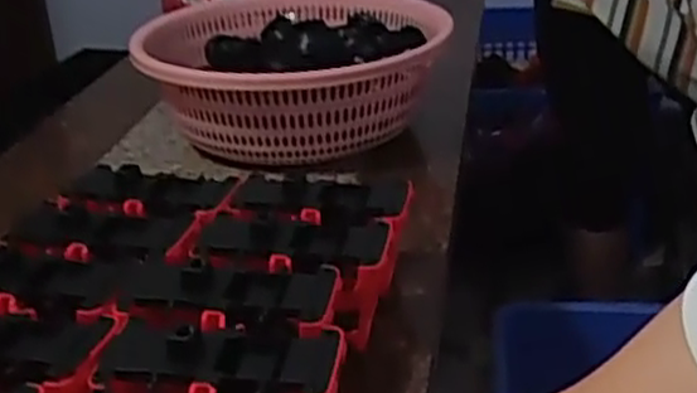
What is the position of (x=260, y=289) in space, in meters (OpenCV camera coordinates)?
(-0.063, 0.067, 0.642)

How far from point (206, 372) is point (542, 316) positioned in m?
0.757

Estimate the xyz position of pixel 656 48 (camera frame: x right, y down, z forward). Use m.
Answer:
(0.501, -0.241, 1.466)

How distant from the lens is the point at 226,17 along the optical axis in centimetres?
122.3

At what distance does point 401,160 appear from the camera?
42.68 inches

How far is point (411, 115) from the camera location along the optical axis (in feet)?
3.556

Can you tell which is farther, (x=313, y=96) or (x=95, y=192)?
(x=313, y=96)

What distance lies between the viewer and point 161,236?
743 millimetres

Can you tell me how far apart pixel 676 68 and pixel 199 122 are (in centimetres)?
81.6

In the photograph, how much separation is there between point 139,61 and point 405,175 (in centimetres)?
33.9

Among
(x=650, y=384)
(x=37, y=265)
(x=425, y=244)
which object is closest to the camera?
(x=650, y=384)

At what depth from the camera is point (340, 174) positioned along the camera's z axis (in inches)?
41.34

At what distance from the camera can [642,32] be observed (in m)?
1.464

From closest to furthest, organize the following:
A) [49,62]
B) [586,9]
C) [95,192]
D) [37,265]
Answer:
[37,265], [95,192], [586,9], [49,62]

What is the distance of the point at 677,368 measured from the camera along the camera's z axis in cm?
25.9

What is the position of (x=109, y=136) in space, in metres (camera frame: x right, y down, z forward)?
(-0.343, -0.086, 1.277)

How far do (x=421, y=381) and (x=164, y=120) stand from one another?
631 millimetres

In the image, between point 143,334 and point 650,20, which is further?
point 650,20

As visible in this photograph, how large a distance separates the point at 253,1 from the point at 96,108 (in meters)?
0.272

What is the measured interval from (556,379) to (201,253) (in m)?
0.674

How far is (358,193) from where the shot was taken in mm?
764

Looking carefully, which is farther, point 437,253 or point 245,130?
point 245,130

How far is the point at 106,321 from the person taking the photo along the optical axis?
61.6cm
